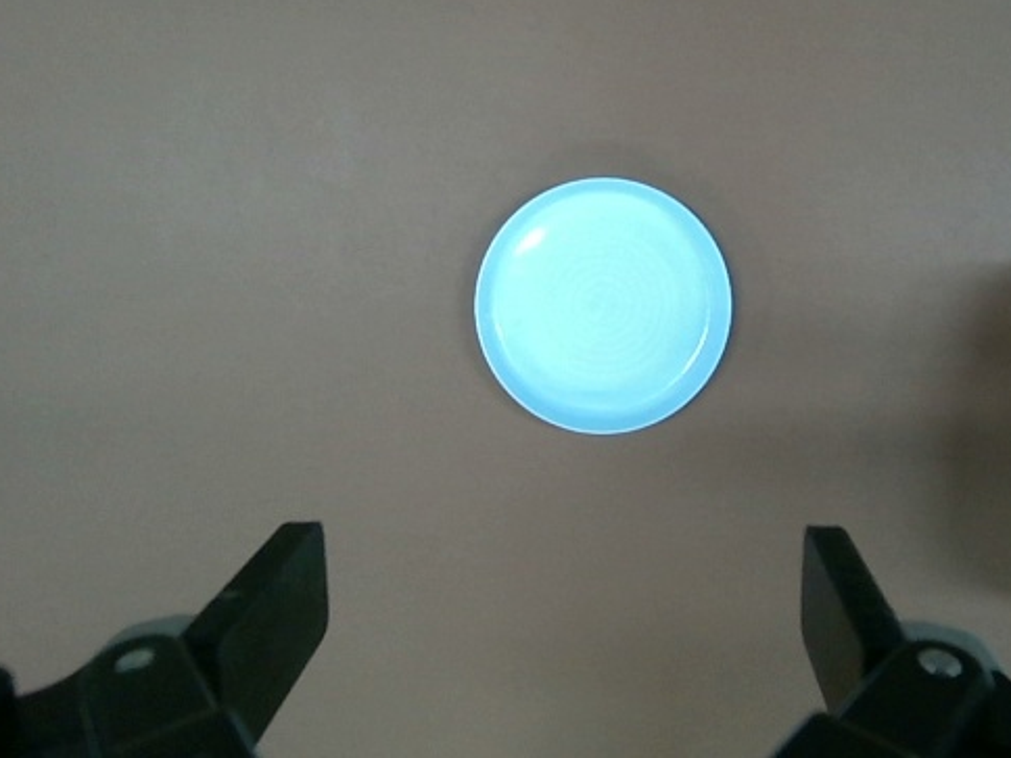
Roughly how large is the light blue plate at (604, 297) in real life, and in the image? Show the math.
True size ≈ 18.6 cm
Edges: (602, 178), (602, 433)
Size in the image = 433 − 178 = 255 px
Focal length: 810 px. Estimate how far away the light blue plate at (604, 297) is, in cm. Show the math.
Distance = focal length × true size ÷ size in the image = 810 × 18.6 ÷ 255 = 59.1 cm
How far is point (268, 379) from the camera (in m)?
0.599
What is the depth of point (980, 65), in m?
0.614
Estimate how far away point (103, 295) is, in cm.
59.4
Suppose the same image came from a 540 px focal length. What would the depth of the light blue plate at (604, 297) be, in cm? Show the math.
Distance = focal length × true size ÷ size in the image = 540 × 18.6 ÷ 255 = 39.4 cm
